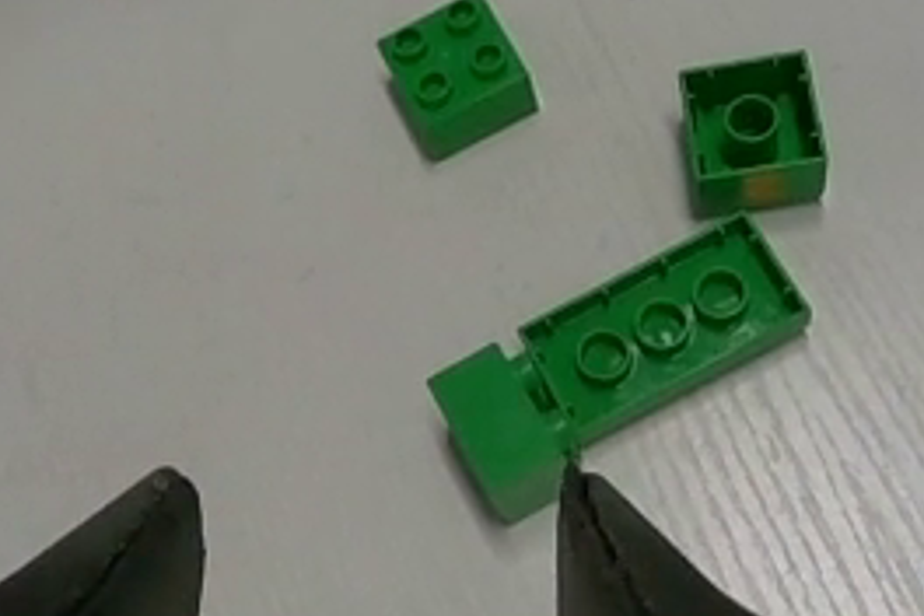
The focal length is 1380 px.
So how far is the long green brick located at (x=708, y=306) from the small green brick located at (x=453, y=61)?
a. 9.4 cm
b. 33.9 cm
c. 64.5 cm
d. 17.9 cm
a. 9.4 cm
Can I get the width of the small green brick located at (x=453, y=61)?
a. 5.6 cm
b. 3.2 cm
b. 3.2 cm
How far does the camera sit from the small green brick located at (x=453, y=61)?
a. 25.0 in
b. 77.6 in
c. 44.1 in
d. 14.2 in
d. 14.2 in
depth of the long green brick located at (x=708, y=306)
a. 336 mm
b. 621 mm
a. 336 mm
